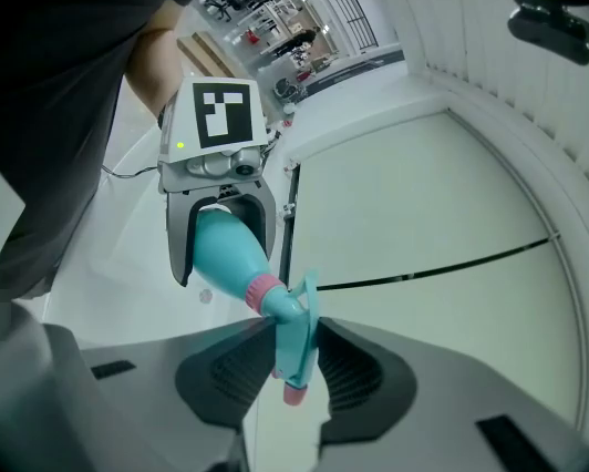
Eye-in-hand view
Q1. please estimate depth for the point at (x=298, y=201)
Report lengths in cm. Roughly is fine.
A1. About 181 cm.

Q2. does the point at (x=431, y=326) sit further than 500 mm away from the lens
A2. Yes.

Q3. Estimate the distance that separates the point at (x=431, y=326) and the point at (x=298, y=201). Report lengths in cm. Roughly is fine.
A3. About 158 cm.

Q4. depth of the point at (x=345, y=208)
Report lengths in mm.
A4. About 1396 mm.

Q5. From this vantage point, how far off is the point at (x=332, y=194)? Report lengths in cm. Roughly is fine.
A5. About 157 cm.

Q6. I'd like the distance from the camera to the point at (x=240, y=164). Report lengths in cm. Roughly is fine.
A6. About 14 cm.

